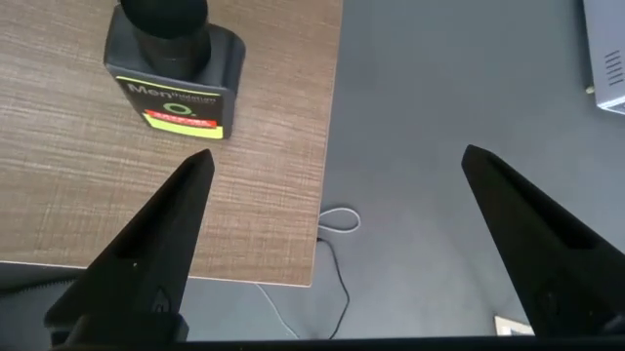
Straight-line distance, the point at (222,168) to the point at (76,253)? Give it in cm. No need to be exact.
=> 11 centimeters
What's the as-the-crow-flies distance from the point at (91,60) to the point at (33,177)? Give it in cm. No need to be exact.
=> 9 centimeters
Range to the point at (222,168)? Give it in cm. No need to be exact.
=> 25 centimeters
